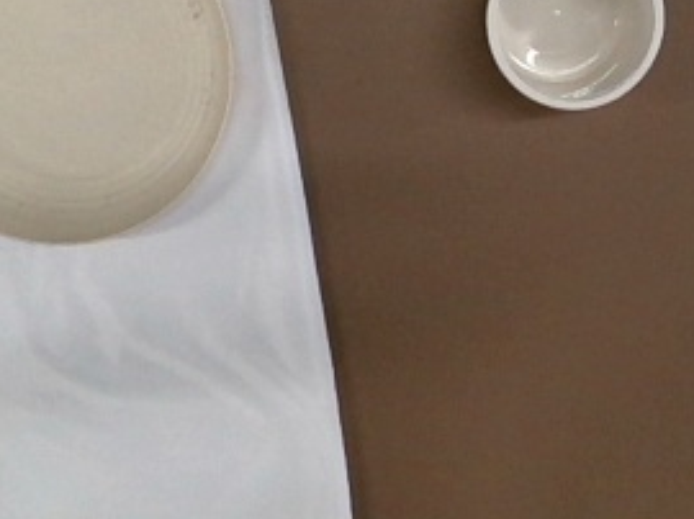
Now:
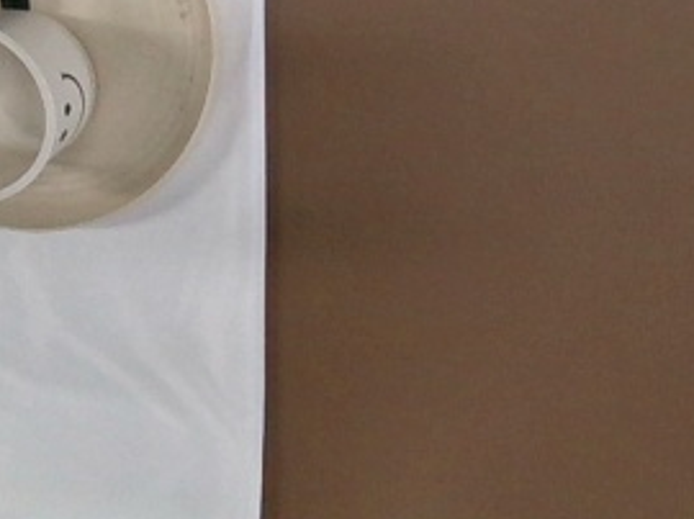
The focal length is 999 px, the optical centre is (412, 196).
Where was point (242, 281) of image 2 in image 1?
[293, 260]
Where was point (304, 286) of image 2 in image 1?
[352, 255]
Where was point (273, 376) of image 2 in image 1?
[338, 350]
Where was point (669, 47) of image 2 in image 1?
out of view
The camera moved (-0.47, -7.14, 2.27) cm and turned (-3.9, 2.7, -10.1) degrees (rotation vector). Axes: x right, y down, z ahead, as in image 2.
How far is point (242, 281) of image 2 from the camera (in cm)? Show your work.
Match in image 1: (293, 260)
Lens distortion: small
Without the rotation = (293, 260) rotated by (3.9, -2.7, 10.1) degrees = (242, 166)
Parallax in y = 166 − 281 = -115 px
Pixels from centre = 166 − 196 = -30 px
Depth = (focal length × move down − pixels from centre × move ahead) / parallax = (999 × (-7.14) − (-30) × 2.27) / (-115) = (-7132.86 − (-68.1)) / (-115) = -7064.76 / (-115) = 61.4 cm
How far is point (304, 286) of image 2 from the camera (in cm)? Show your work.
Match in image 1: (352, 255)
Lens distortion: small
Without the rotation = (352, 255) rotated by (3.9, -2.7, 10.1) degrees = (301, 172)
Parallax in y = 172 − 286 = -114 px
Pixels from centre = 172 − 196 = -24 px
Depth = (focal length × move down − pixels from centre × move ahead) / parallax = (999 × (-7.14) − (-24) × 2.27) / (-114) = (-7132.86 − (-54.48)) / (-114) = -7078.38 / (-114) = 62.1 cm
